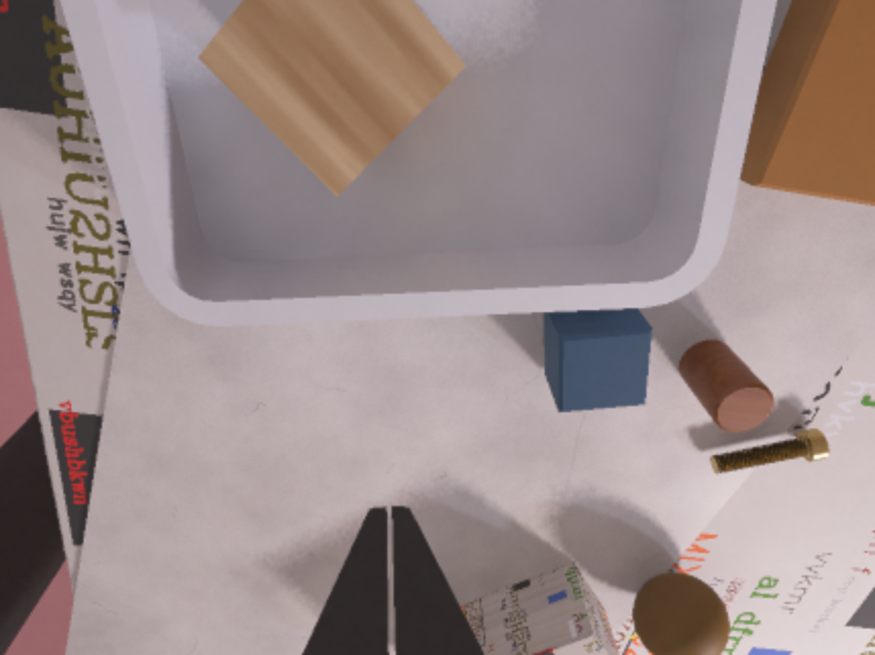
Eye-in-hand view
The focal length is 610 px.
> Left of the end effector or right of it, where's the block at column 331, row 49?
Left, judging by the image.
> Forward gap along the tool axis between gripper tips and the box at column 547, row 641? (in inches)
Roughly 2.7 inches.
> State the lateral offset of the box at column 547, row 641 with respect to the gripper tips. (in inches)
2.5 inches to the right, approximately.
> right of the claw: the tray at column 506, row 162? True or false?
True
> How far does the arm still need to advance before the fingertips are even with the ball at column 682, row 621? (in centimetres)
Something like 6.8 centimetres.
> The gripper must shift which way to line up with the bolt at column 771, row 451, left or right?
That's right.
